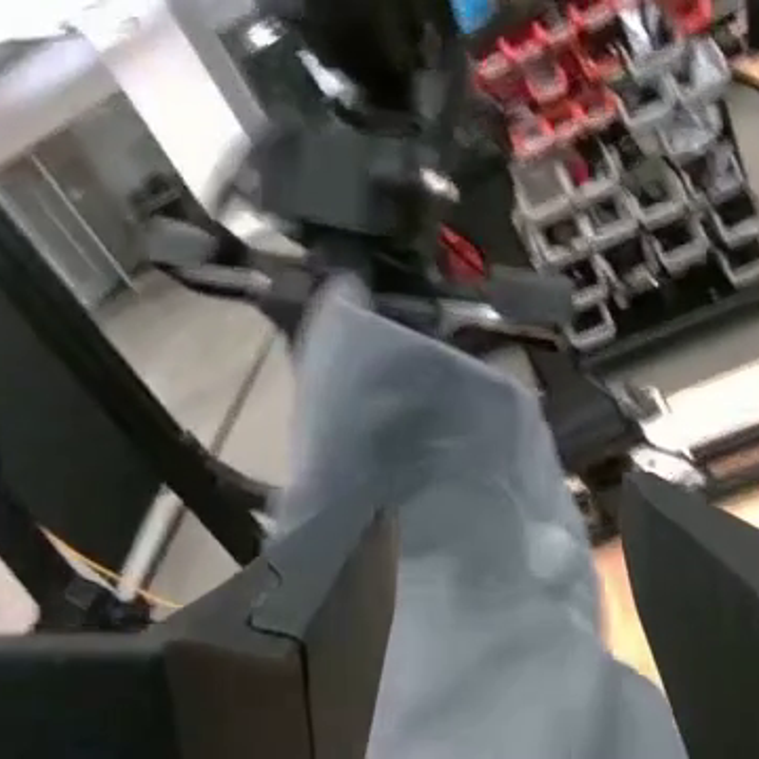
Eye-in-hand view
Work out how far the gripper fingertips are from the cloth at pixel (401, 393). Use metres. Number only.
0.100
